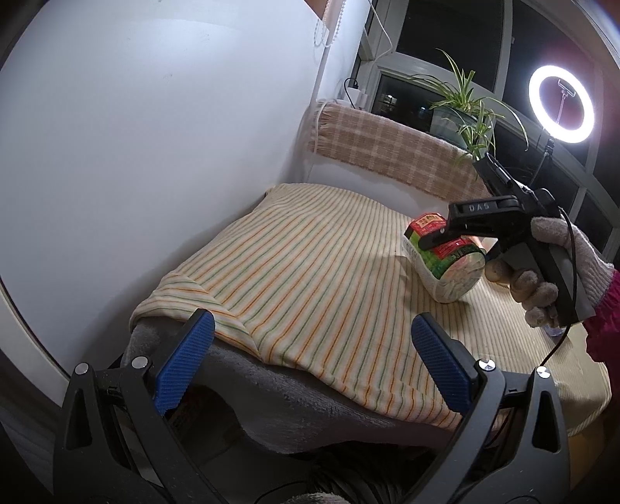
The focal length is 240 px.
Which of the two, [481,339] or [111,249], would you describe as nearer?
[111,249]

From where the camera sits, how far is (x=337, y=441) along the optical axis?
0.466 feet

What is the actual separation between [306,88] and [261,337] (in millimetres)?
503

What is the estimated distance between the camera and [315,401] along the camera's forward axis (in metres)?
0.14

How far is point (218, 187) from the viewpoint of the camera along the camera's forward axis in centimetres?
32.4

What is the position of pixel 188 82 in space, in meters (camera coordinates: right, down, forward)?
(-0.129, -0.171, 0.182)

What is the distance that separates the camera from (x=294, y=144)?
0.52 m

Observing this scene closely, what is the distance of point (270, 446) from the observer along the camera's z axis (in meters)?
0.16

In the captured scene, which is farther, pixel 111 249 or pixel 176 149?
pixel 176 149

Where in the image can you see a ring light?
(560, 104)

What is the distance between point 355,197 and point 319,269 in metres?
0.29

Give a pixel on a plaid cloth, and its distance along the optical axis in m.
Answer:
[388,146], 0.486 m

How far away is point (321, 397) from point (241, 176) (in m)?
0.34

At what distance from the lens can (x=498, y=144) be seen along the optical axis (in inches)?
36.14

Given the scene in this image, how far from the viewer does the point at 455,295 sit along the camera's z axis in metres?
0.25

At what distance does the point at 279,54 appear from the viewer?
297 mm

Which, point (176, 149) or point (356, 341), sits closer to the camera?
point (356, 341)

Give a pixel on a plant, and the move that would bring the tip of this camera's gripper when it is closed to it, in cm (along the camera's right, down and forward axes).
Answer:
(465, 113), offset (41.4, -38.8, 33.4)

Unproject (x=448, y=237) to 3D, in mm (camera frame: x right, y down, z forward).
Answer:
(143, -9, 219)

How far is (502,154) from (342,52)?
1063 millimetres
